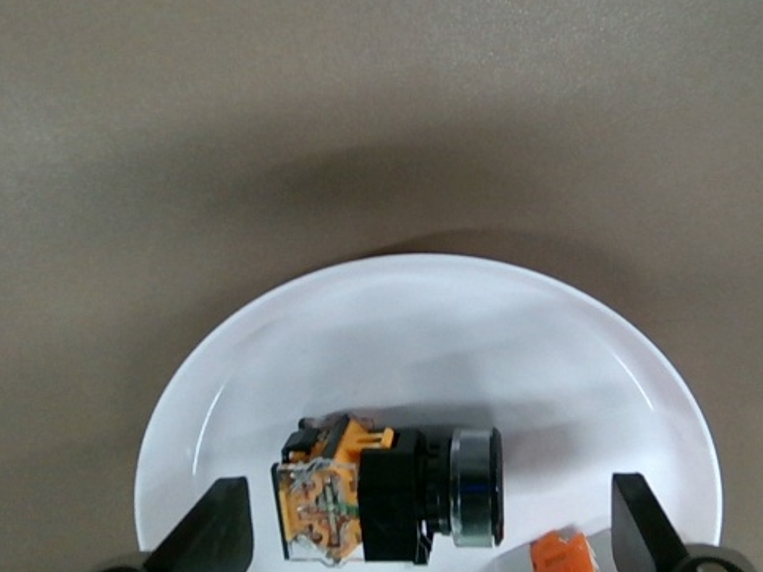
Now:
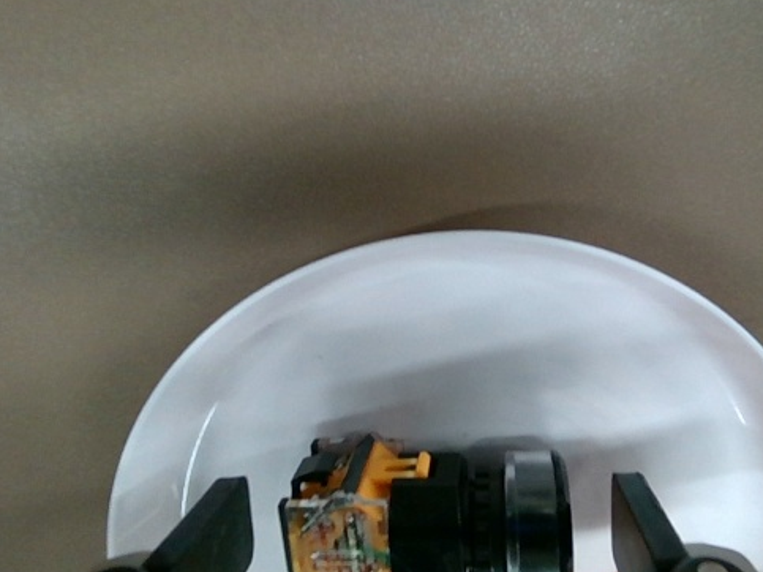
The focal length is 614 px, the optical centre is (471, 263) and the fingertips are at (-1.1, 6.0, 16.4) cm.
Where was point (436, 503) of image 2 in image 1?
[397, 468]
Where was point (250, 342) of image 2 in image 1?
[248, 339]
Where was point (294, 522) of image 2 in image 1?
[283, 481]
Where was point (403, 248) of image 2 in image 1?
[373, 266]
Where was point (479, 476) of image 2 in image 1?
[431, 447]
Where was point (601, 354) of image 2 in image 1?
[533, 350]
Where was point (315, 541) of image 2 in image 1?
[300, 497]
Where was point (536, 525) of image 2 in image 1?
[475, 486]
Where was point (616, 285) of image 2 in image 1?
[547, 296]
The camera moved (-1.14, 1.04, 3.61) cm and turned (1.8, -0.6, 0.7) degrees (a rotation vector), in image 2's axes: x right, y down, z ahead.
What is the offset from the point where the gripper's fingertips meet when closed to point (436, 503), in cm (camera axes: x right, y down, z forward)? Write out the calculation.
Same point in image 1: (397, 468)
Lens distortion: small
With the camera's turn undone = (397, 468) rotated by (-1.8, 0.6, -0.7) degrees = (405, 490)
Disparity in x = 405 - 436 = -31 px
Pixels from centre = 405 - 471 = -66 px
Depth = (focal length * move right - pixels from centre * move ahead) / disparity = (614 * (-1.14) - (-66) * 3.61) / (-31) = (-699.96 - (-238.26)) / (-31) = -461.7 / (-31) = 14.9 cm
Right of the camera = (x - centre x) * depth / focal length = (436 - 471) * 14.9 / 614 = -0.8 cm
Down from the camera = (y - centre y) * depth / focal length = (503 - 263) * 14.9 / 614 = 5.8 cm
From the fingertips = (right, down, depth) - fingertips = (-0.8, 5.8, 14.9) - (-1.1, 6.0, 16.4) = (0.3, -0.2, -1.5) cm
Between the fingers? yes
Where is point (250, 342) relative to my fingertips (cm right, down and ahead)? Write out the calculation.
Same point in image 1: (248, 339)
Lens distortion: small
With the camera's turn undone = (248, 339) rotated by (-1.8, 0.6, -0.7) degrees = (255, 361)
Disparity in y = 361 - 342 = 19 px
Pixels from centre = 361 - 263 = 98 px
Depth = (focal length * move down - pixels from centre * move ahead) / disparity = (614 * 1.04 - 98 * 3.61) / 19 = (638.56 - 353.78) / 19 = 284.78 / 19 = 15.0 cm
Right of the camera = (x - centre x) * depth / focal length = (250 - 471) * 15.0 / 614 = -5.4 cm
Down from the camera = (y - centre y) * depth / focal length = (342 - 263) * 15.0 / 614 = 1.9 cm
From the fingertips = (right, down, depth) - fingertips = (-5.4, 1.9, 15.0) - (-1.1, 6.0, 16.4) = (-4.3, -4.1, -1.4) cm
Between the fingers? no
